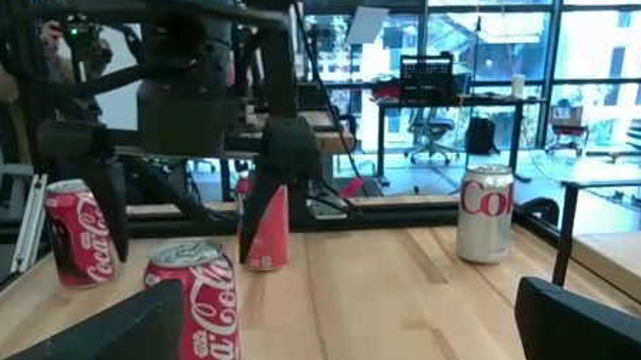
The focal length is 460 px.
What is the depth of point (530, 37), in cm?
424.4
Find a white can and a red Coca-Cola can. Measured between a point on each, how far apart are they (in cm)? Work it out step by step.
White can: at (486, 190), depth ≈ 59.4 cm
Red Coca-Cola can: at (192, 262), depth ≈ 33.1 cm
Gap across the image ≈ 31.5 cm
Depth gap = 59.4 - 33.1 = 26.3 cm
Straight-line distance = √(gap across the image² + depth gap²) = √(31.5² + 26.3²) = 41.0 cm
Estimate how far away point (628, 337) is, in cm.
7.9
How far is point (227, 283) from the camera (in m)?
0.34
